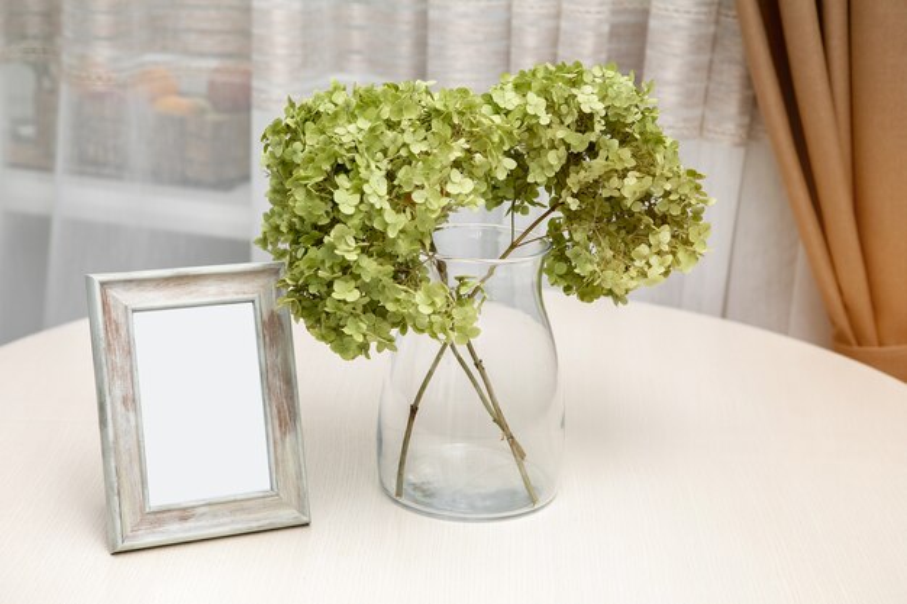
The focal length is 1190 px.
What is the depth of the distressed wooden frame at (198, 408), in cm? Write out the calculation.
Edges: (186, 267), (209, 538)
True span ≈ 19.6 cm
Apparent span = √((209 − 186)² + (538 − 267)²) = 272 px
Depth = focal length × true span ÷ apparent span = 1190 × 19.6 ÷ 272 = 85.8 cm
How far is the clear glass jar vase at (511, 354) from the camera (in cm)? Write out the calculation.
Edges: (469, 222), (469, 519)
True span ≈ 22.6 cm
Apparent span = 519 − 222 = 297 px
Depth = focal length × true span ÷ apparent span = 1190 × 22.6 ÷ 297 = 90.6 cm
